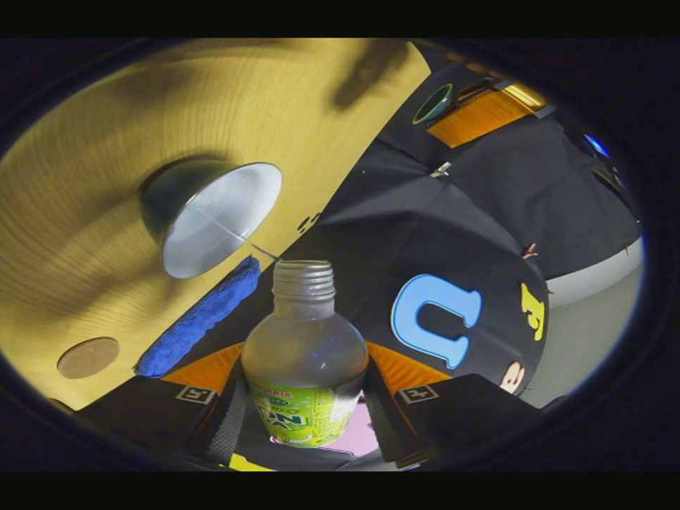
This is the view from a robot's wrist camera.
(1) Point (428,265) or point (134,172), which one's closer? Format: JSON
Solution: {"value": "point (134,172)"}
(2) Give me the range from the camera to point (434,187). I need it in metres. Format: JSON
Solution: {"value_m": 0.612}
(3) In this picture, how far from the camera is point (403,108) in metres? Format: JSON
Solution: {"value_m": 0.567}
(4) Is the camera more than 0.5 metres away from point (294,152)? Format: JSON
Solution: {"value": false}
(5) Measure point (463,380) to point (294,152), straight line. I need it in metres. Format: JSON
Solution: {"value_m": 0.265}
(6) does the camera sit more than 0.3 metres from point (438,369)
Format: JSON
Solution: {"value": true}
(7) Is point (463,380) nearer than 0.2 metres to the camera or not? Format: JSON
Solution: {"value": true}
